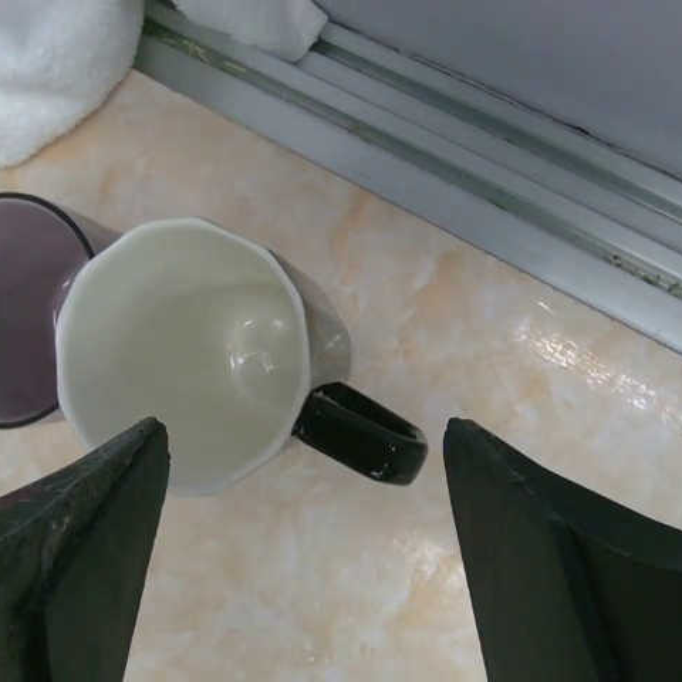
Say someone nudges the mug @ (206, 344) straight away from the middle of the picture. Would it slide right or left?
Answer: left
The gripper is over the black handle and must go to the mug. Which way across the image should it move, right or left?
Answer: left
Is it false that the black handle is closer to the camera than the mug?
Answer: no
